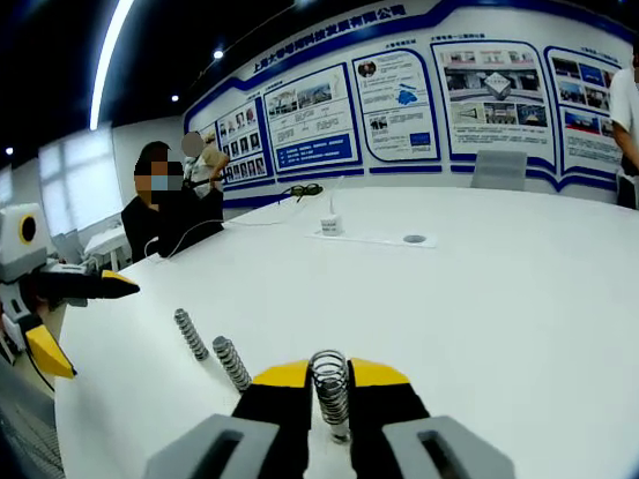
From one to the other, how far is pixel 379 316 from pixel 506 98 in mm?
2081

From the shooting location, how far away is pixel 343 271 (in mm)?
347

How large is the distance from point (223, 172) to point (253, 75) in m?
1.621

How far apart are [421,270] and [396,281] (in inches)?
1.68

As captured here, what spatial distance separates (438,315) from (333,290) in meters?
0.135

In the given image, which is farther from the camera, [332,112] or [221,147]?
[221,147]

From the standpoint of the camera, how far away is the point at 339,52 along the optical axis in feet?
6.117

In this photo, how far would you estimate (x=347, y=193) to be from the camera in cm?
99.0

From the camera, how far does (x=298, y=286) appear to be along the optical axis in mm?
327

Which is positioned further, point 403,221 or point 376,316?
point 403,221

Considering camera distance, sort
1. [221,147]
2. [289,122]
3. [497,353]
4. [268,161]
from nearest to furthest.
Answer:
1. [497,353]
2. [289,122]
3. [268,161]
4. [221,147]

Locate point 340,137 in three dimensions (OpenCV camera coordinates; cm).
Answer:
(19.9, -101.5, 226.6)

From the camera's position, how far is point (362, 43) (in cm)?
170.1

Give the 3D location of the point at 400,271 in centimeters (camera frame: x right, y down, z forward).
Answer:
(11.0, 4.4, 31.6)

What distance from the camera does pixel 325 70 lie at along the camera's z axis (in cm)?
203.2

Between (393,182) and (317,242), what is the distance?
1871 millimetres

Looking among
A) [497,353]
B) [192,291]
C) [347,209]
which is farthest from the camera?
[347,209]

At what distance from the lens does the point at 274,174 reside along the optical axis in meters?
2.974

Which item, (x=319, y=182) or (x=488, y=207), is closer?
(x=488, y=207)

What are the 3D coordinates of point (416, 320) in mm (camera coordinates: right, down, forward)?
(96, 80, 218)

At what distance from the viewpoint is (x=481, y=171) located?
1.342m

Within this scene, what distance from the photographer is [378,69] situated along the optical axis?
1751 mm

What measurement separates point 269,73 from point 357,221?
109.57 inches
